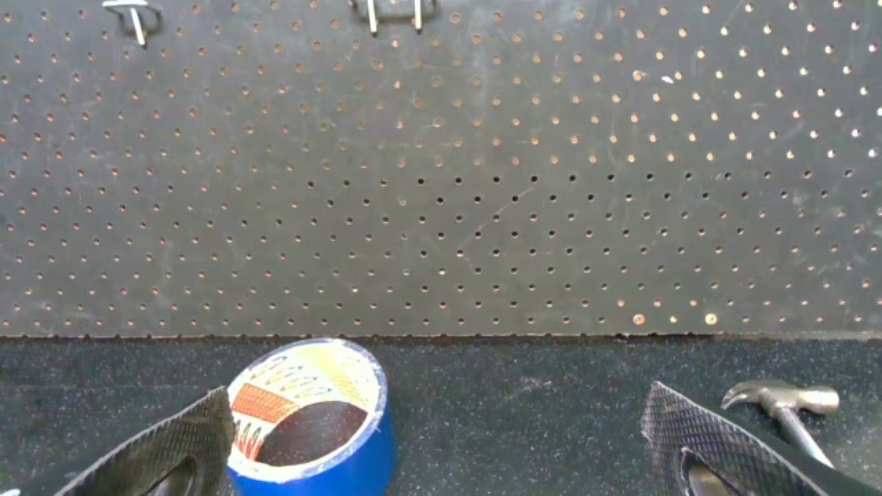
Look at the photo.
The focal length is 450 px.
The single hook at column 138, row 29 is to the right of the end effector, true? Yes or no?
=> No.
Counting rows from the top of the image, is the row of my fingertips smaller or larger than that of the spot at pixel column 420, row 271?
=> The row number is larger for the fingertips.
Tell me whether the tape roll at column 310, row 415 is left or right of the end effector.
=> That's left.
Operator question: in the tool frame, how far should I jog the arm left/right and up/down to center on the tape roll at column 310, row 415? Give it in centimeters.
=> You'd move 8.2 centimeters left and 14.7 centimeters down.
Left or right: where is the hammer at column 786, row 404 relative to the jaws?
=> For the hammer at column 786, row 404, it's right.
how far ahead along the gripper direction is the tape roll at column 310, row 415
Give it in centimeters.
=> It's 12.2 centimeters.
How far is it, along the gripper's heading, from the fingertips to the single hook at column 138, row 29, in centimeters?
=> 24.5 centimeters along the approach axis.
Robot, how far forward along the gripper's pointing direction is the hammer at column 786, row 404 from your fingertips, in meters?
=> 0.117 meters forward.
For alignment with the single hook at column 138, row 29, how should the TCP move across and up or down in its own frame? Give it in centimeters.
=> You'd move 19.8 centimeters left and 6.4 centimeters up.
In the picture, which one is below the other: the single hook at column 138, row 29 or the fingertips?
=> The fingertips appear below the single hook at column 138, row 29 in the picture.
